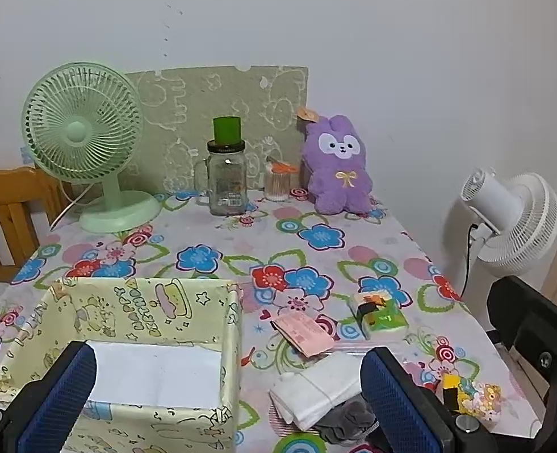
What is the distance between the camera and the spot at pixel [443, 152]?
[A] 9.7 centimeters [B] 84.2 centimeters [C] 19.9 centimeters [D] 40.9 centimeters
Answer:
B
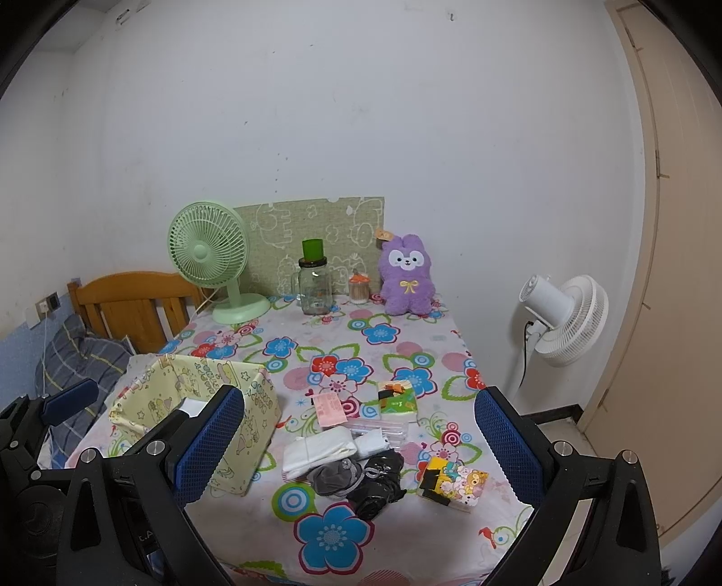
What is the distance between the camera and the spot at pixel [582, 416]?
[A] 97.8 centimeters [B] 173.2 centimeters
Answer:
A
